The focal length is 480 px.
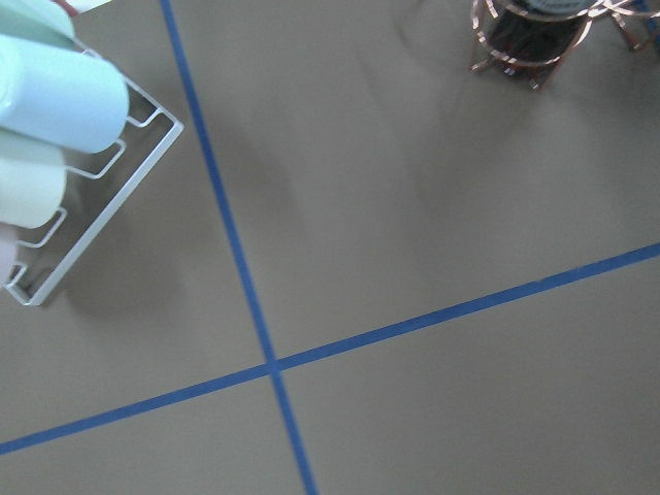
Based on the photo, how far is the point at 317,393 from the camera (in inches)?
15.98

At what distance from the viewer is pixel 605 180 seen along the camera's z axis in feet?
1.279

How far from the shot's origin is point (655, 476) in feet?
1.177

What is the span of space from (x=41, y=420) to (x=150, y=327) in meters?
0.136

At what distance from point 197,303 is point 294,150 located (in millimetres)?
164

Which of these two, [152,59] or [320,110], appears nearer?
[320,110]

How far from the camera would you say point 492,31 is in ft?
1.254

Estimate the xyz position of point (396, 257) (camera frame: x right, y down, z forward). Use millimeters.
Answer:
(56, 6, 409)

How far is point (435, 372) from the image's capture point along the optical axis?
1.289 ft

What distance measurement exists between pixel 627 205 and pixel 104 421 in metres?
0.485

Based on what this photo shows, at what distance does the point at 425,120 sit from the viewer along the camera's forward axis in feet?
1.377

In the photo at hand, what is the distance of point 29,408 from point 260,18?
42.8cm

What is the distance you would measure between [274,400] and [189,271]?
0.139 m

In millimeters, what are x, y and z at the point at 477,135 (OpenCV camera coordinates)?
(126, -98, 411)

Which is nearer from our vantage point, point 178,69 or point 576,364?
point 576,364

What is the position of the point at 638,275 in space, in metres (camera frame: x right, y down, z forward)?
(0.243, 0.020, 0.377)

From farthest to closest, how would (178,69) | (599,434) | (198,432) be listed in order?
1. (178,69)
2. (198,432)
3. (599,434)

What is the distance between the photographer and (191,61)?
46.3cm

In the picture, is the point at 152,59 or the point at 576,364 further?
the point at 152,59

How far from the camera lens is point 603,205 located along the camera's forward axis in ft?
1.272

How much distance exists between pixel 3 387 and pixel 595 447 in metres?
0.522

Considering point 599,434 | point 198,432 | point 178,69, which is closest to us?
point 599,434

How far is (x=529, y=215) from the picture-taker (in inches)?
15.60
